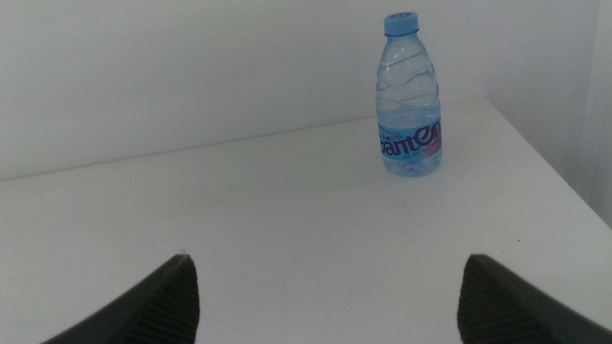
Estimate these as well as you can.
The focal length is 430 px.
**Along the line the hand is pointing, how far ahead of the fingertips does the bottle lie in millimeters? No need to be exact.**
about 331 mm

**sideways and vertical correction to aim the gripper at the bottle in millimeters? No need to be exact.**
right by 92 mm; up by 7 mm

